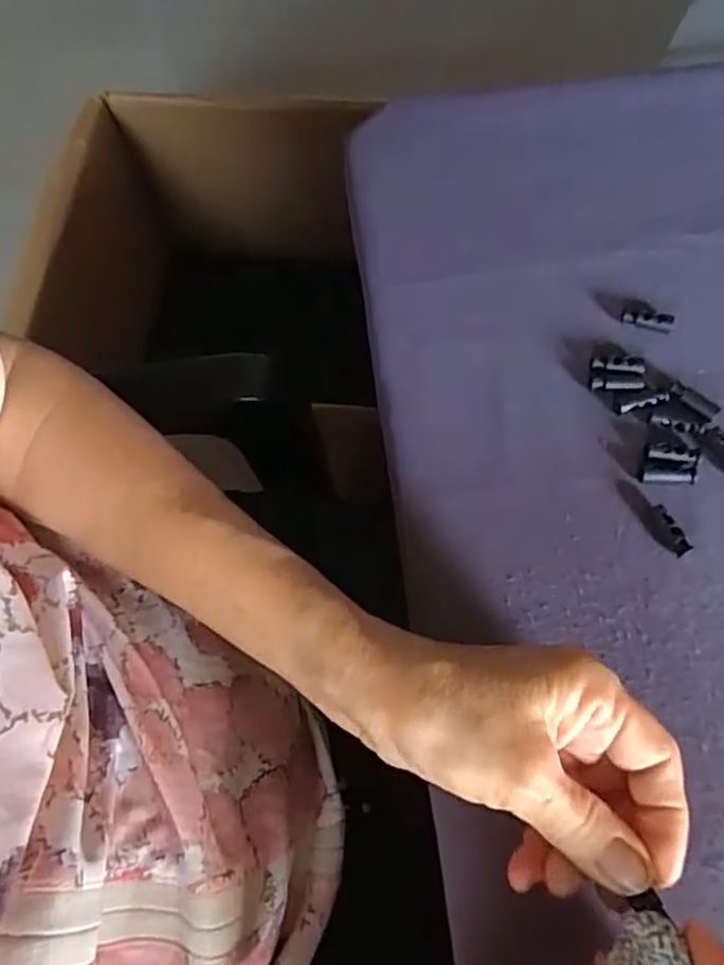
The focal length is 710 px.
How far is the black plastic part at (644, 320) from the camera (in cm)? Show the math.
Edges: (621, 315), (674, 325)
True size ≈ 2.6 cm
Apparent size = √((674 − 621)² + (325 − 315)²) = 54 px
Distance = focal length × true size ÷ apparent size = 710 × 2.6 ÷ 54 = 34.2 cm
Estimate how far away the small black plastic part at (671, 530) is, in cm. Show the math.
Edges: (650, 507), (687, 553)
True size ≈ 2.6 cm
Apparent size = √((687 − 650)² + (553 − 507)²) = 59 px
Distance = focal length × true size ÷ apparent size = 710 × 2.6 ÷ 59 = 31.3 cm
